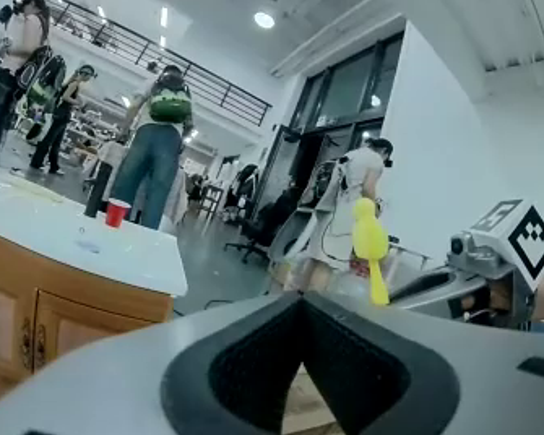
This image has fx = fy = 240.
Seen from the camera, the point at x=234, y=148 lies at a depth of 6.37 m.
The distance from the point at x=398, y=190 to the point at x=234, y=148 is 4.82 m.
Out of the point at x=174, y=52 and the point at x=465, y=47, closest to the camera is the point at x=465, y=47.
Seen from the camera, the point at x=239, y=38 lies at a depth of 5.45 m.
The camera is separated from the point at x=330, y=255 by 1.75 m.
Measured point to point, the point at x=202, y=31 and the point at x=465, y=47 are 6.12 m apart.
